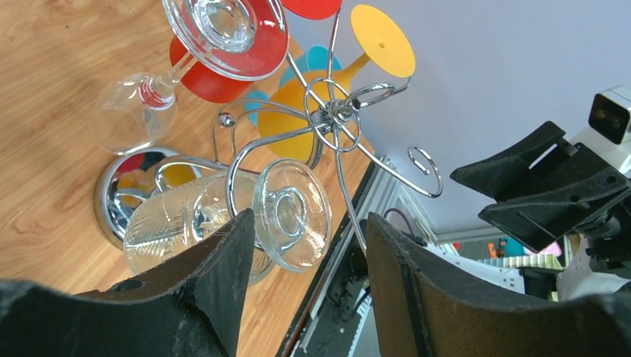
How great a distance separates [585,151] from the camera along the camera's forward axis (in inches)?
13.30

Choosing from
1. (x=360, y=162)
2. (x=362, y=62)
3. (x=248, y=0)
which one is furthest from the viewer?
(x=360, y=162)

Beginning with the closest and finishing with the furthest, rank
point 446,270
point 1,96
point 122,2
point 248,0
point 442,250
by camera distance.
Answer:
point 446,270, point 248,0, point 1,96, point 122,2, point 442,250

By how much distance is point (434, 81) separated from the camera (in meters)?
0.726

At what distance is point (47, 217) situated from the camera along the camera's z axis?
0.377 meters

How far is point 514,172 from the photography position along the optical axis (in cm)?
37.5

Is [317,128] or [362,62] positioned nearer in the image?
[317,128]

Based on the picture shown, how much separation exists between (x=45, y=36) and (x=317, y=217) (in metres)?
0.445

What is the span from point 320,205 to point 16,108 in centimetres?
39.6

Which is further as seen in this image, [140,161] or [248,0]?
[140,161]

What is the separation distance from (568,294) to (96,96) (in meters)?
0.741

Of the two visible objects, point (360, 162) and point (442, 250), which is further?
point (442, 250)

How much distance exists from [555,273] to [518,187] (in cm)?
34.5

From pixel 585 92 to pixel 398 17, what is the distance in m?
0.361

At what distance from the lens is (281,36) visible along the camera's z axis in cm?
19.5

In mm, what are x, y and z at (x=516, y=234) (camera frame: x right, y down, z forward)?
(195, 54, 340)

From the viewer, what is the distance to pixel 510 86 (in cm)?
66.9

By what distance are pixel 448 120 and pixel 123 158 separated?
63.8 cm

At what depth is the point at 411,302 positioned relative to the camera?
8.0 centimetres

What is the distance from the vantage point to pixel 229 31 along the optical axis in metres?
0.173

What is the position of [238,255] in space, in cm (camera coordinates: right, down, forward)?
(-2.4, 2.4, 11.1)

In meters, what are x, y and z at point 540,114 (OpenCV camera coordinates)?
(0.437, -0.124, 0.680)

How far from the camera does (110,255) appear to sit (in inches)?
16.19
